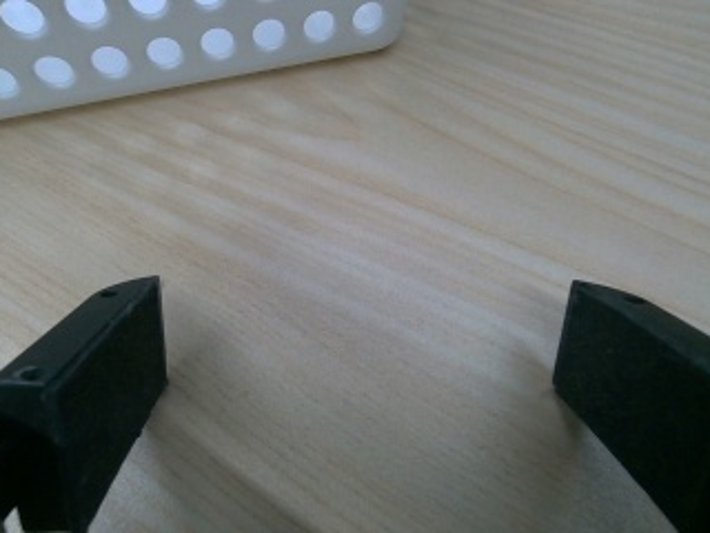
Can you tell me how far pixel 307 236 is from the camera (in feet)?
0.39

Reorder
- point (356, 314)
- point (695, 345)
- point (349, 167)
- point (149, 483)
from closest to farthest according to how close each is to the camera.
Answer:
point (695, 345)
point (149, 483)
point (356, 314)
point (349, 167)

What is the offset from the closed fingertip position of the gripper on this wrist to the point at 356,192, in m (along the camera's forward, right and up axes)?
(0.014, 0.001, 0.026)

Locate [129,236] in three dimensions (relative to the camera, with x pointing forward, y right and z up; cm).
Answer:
(11.5, -5.6, 0.7)

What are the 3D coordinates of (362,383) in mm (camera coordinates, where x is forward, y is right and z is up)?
(103, 1, -25)

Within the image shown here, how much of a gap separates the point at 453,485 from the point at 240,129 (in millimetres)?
103

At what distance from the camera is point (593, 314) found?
0.08 m

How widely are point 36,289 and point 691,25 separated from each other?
8.40 inches

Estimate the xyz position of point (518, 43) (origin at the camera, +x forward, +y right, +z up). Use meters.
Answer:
(0.160, 0.052, 0.072)

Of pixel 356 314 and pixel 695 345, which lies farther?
pixel 356 314

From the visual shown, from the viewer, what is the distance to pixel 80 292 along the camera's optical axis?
0.11 metres

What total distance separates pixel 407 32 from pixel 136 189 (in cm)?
10.1

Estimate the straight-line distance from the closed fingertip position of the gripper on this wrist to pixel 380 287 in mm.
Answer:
7

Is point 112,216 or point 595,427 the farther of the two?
point 112,216

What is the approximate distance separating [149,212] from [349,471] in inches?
3.08

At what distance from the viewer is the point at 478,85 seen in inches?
5.87

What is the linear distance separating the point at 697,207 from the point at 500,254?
5.5 cm

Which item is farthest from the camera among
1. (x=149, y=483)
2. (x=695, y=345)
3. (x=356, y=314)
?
(x=356, y=314)

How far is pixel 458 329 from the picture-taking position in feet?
0.36

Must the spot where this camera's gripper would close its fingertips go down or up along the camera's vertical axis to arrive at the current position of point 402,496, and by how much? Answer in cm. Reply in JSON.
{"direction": "down", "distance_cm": 3.7}

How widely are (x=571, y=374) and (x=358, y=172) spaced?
7.1 cm

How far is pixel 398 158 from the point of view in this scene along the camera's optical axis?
133mm

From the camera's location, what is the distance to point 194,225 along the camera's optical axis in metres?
0.12

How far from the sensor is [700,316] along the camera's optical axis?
0.12 meters

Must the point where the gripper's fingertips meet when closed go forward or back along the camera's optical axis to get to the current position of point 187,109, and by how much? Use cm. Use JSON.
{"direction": "forward", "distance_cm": 2.3}

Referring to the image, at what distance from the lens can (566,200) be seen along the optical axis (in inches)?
5.12
